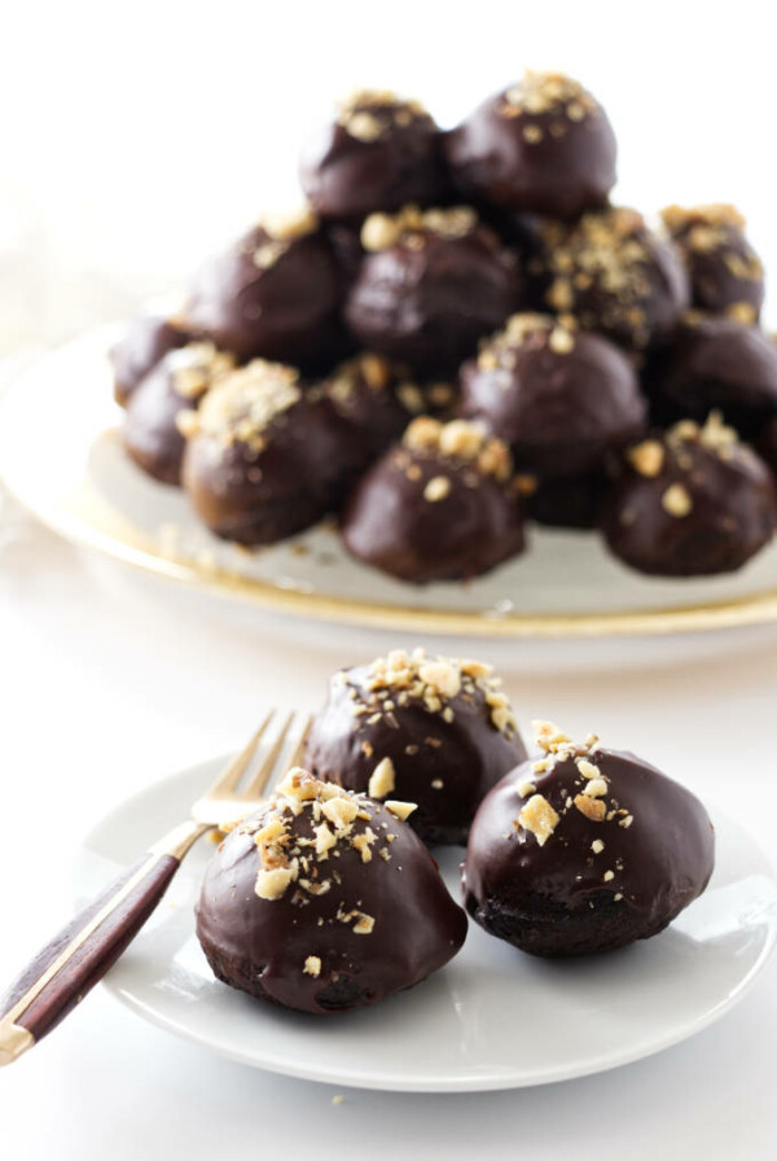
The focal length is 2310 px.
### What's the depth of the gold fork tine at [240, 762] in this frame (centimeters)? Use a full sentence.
The range from the camera to the gold fork tine at [240, 762] is 41.4 cm.

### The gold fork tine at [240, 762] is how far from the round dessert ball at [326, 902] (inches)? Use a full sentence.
The straight-line distance between the round dessert ball at [326, 902] and the gold fork tine at [240, 762] is 2.8 in.

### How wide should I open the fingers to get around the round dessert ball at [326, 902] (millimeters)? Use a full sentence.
To fit around the round dessert ball at [326, 902], the fingers should spread 40 mm.

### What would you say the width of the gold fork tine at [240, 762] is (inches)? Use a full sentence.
The gold fork tine at [240, 762] is approximately 0.1 in in width.

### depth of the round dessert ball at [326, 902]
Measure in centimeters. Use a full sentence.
The depth of the round dessert ball at [326, 902] is 34.6 cm.

